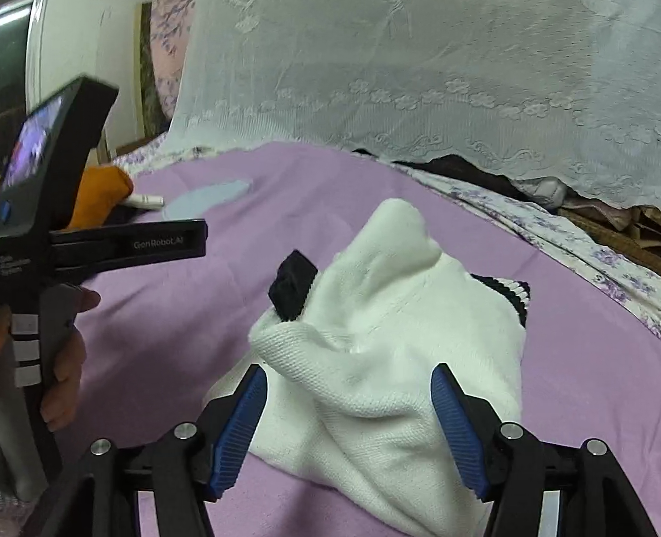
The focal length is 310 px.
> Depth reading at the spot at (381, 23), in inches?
~21.2 inches
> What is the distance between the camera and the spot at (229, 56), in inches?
~29.4 inches
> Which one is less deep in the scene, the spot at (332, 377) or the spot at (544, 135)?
the spot at (332, 377)
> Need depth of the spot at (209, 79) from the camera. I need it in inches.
~31.7 inches
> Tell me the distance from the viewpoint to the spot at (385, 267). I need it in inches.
~8.1 inches
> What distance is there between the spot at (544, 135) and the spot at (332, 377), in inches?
~24.4 inches
